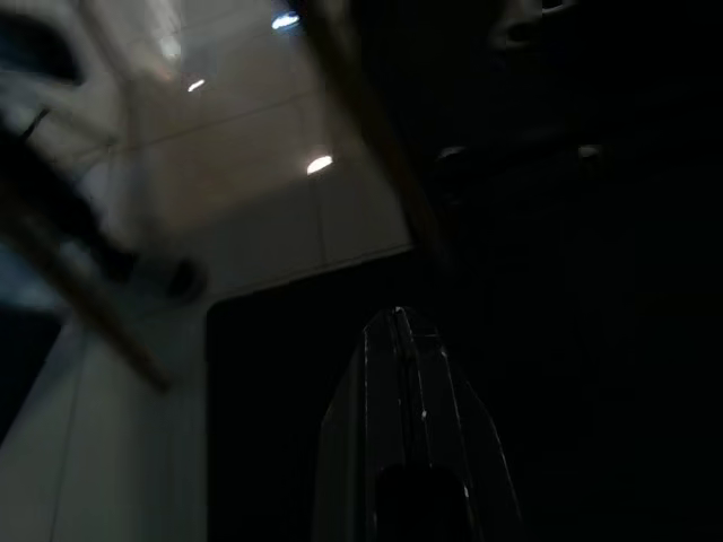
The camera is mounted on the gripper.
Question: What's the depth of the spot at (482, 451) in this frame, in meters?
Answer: 0.071 m

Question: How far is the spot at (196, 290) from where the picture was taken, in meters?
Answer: 1.006 m

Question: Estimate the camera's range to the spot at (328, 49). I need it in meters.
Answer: 0.508 m

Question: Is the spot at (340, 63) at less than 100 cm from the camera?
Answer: yep

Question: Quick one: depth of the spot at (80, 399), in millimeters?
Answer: 941 mm

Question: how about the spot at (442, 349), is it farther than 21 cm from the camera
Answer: nope

